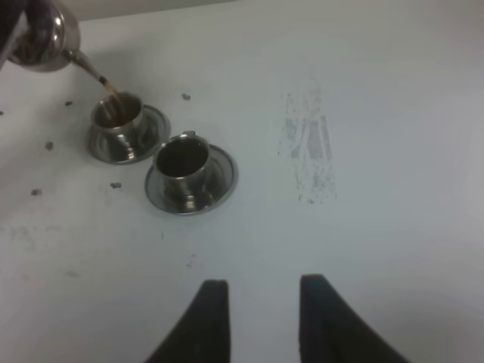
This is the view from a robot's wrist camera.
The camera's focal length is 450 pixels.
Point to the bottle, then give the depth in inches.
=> I don't see a bottle.
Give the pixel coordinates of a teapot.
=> x=44, y=36
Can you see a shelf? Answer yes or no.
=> no
